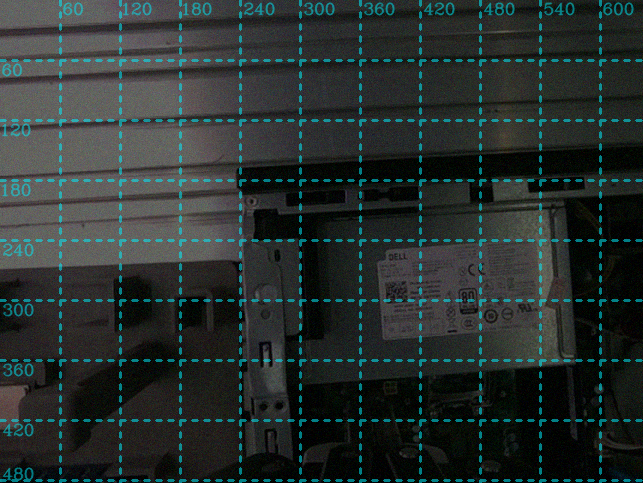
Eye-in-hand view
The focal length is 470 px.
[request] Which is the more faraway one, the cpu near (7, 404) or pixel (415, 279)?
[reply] The cpu near (7, 404).
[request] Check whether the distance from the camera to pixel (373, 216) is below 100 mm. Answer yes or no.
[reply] No.
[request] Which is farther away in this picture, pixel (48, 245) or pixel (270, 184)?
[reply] Pixel (48, 245).
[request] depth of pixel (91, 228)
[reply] 386 mm.
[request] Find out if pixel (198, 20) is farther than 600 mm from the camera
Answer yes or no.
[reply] No.
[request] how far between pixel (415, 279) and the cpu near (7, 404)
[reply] 330 mm.
